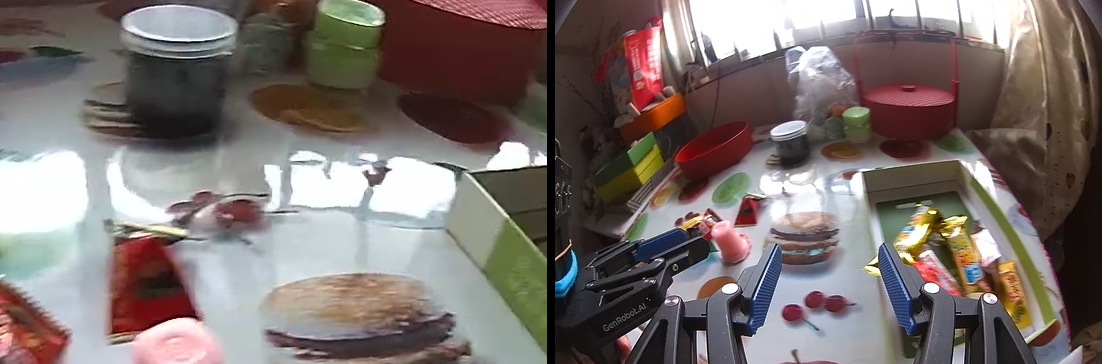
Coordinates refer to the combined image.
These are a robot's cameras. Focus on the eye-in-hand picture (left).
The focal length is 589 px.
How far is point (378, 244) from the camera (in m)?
0.301
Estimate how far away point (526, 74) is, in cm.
47.4
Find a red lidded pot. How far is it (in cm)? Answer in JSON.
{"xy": [441, 36], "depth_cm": 42.6}
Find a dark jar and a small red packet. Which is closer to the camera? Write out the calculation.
Dark jar: pixel (177, 70), depth ~ 33.8 cm
Small red packet: pixel (146, 281), depth ~ 24.2 cm
Comparison: 24.2 < 33.8
Closer to the camera: small red packet
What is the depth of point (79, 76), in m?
0.397
